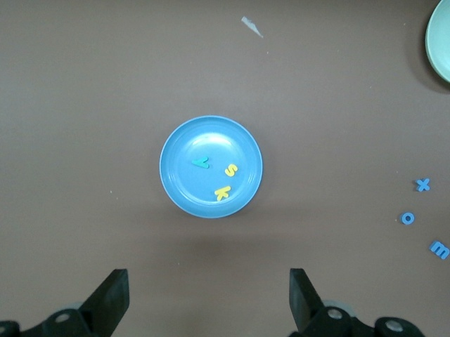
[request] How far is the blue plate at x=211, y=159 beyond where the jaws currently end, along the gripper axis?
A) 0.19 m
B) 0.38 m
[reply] B) 0.38 m
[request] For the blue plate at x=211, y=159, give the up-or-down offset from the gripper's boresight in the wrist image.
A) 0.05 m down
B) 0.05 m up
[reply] B) 0.05 m up
